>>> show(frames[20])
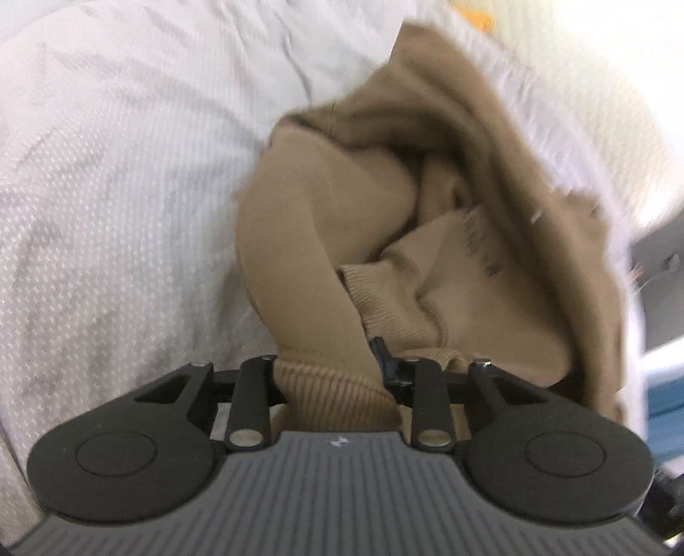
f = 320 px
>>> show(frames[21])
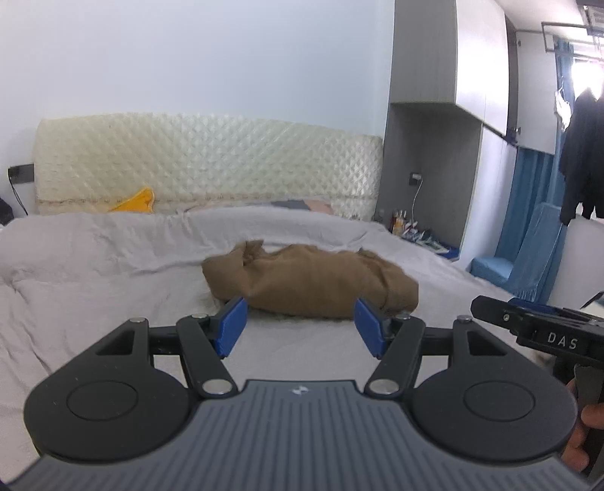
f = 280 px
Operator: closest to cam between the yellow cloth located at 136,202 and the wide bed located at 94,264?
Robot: the wide bed
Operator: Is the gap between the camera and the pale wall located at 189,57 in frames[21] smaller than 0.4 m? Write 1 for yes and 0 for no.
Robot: 0
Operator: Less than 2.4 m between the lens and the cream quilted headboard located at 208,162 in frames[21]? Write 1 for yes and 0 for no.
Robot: 1
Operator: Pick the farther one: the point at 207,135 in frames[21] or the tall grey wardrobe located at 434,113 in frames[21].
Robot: the tall grey wardrobe located at 434,113 in frames[21]
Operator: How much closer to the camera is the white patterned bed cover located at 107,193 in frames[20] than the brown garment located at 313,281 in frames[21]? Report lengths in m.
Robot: 0.497 m
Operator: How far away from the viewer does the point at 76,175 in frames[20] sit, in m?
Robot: 0.151 m
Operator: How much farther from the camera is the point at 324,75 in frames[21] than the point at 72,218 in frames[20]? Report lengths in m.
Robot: 1.254 m
